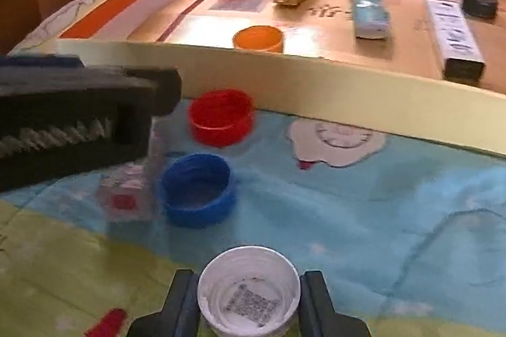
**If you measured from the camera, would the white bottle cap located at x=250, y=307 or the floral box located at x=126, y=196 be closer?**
Depth-wise, of the white bottle cap located at x=250, y=307 and the floral box located at x=126, y=196, the nearer is the white bottle cap.

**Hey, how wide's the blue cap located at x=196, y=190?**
A grasp on the blue cap located at x=196, y=190 requires a jaw opening of about 29 millimeters.

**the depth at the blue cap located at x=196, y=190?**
Judging by eye, the blue cap located at x=196, y=190 is 166 millimeters from the camera.

